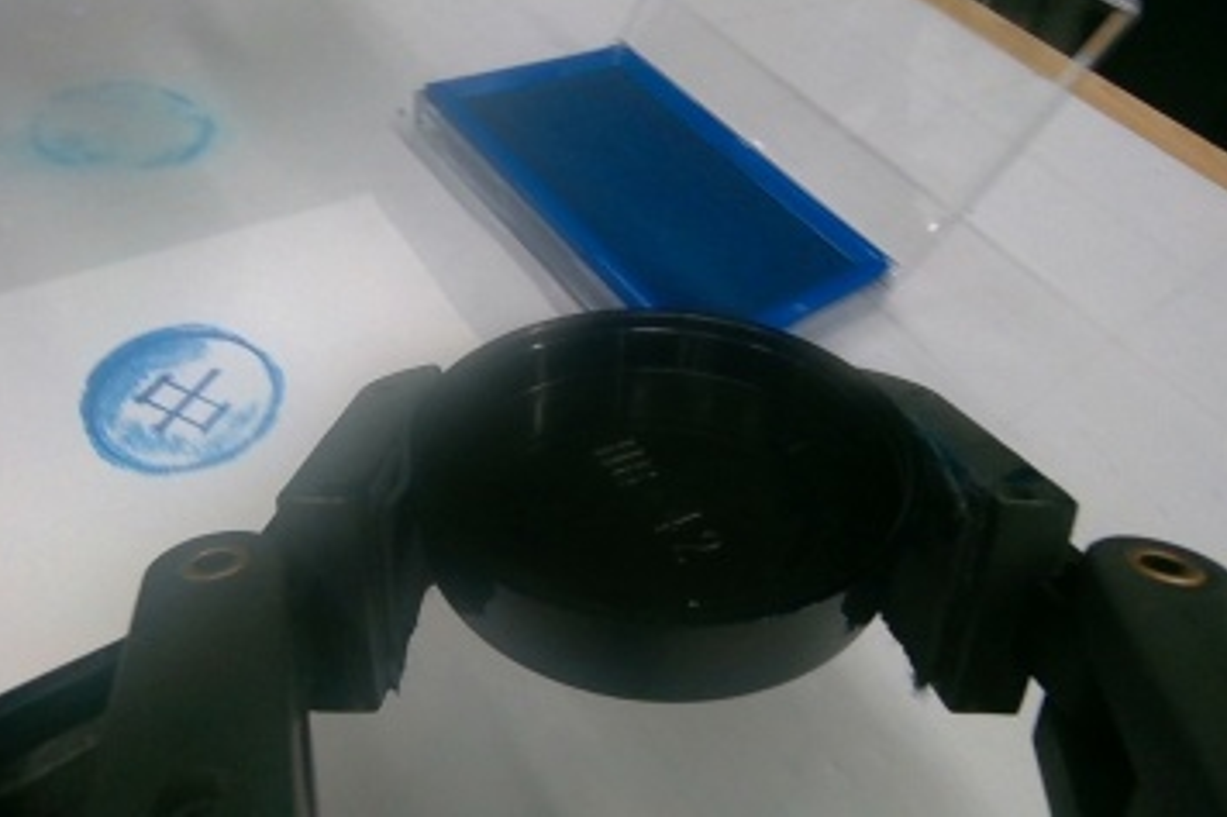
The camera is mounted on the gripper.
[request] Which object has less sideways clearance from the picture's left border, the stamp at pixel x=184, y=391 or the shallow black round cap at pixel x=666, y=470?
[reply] the stamp
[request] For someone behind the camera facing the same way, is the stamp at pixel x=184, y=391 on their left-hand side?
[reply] yes
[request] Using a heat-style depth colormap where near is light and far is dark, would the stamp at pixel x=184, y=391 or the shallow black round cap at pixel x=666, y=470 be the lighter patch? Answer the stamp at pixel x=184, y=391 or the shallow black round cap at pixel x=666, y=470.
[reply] the shallow black round cap
